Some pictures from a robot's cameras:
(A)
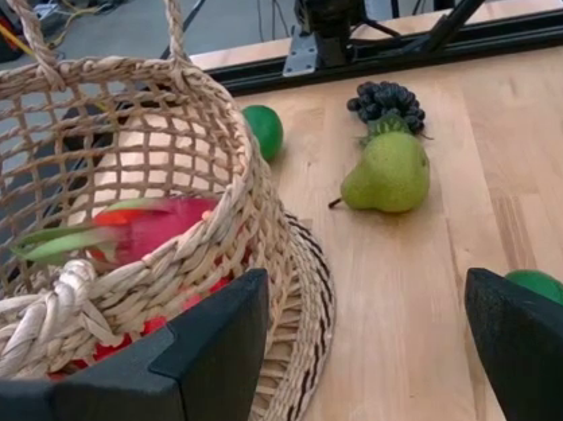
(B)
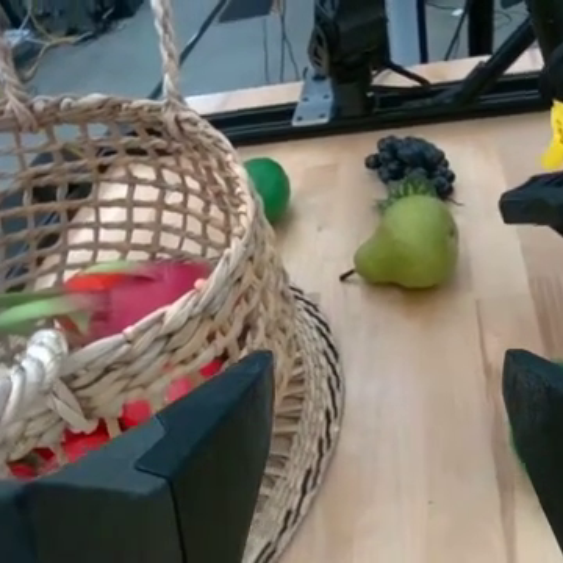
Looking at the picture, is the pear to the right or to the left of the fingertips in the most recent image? right
